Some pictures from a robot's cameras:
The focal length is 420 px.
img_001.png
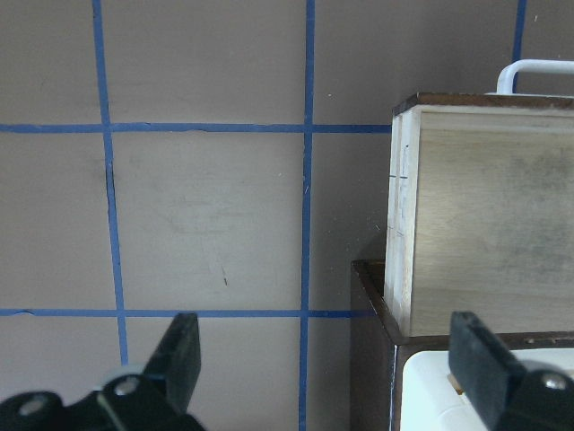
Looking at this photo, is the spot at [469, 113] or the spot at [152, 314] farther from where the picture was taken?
spot at [152, 314]
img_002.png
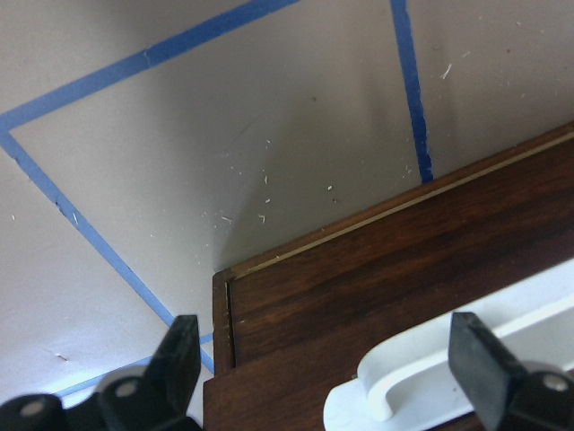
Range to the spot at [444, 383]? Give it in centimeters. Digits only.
19.9
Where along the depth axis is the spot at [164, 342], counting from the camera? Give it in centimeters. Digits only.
12.1
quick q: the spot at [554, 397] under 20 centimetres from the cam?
yes
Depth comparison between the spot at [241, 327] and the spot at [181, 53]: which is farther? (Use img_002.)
spot at [241, 327]
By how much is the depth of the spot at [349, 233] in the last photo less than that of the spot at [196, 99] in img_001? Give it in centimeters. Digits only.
17.9
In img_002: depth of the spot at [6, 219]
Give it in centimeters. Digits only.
27.4
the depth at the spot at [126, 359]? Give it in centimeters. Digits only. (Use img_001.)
55.2
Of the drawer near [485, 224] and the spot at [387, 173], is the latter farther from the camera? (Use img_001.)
yes
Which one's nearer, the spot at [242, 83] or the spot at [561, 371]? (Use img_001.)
spot at [561, 371]
